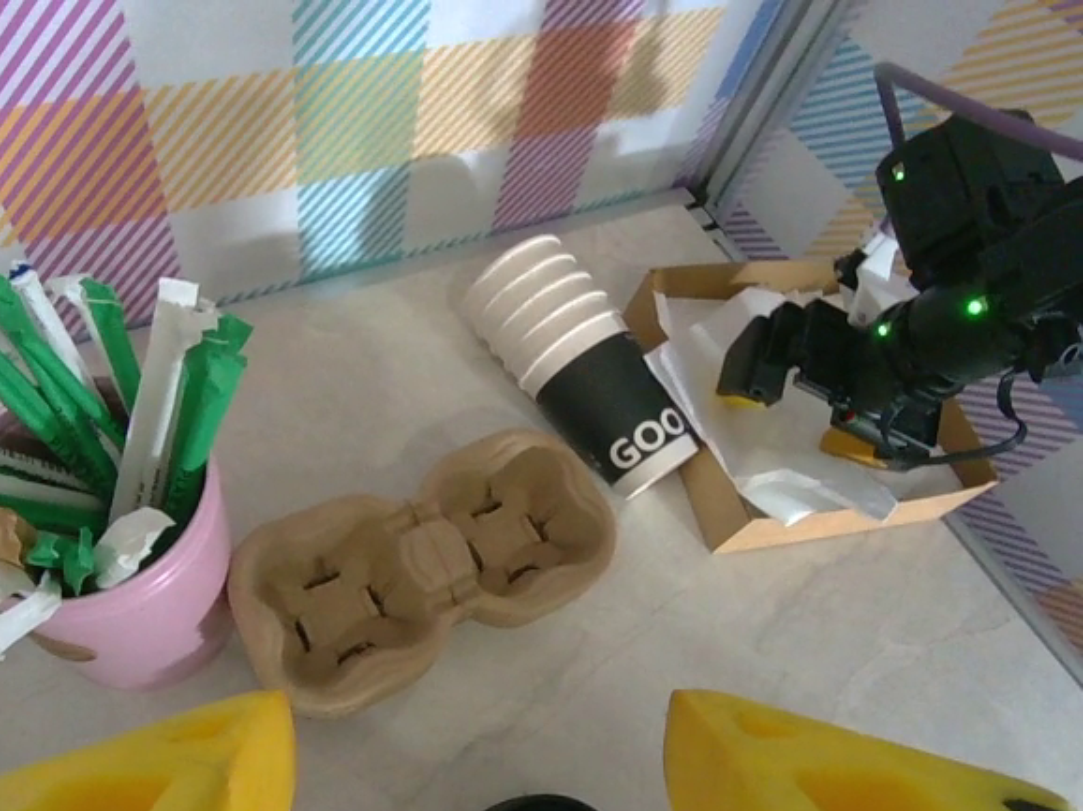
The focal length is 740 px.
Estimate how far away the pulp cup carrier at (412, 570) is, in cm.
40.9
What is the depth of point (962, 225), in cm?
35.5
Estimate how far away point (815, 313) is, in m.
0.45
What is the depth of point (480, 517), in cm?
45.7
